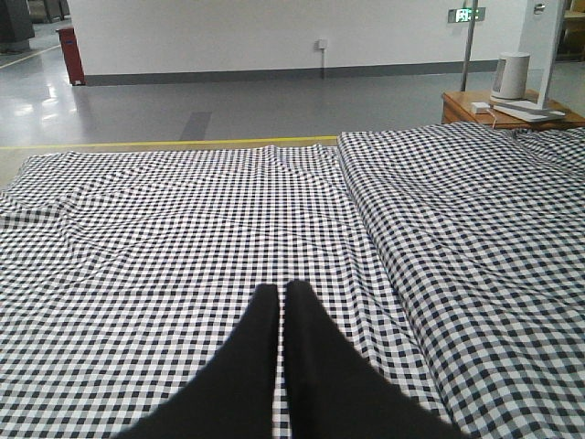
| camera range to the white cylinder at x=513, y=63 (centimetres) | 185.9 |
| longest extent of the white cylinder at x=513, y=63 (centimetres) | 18.5 |
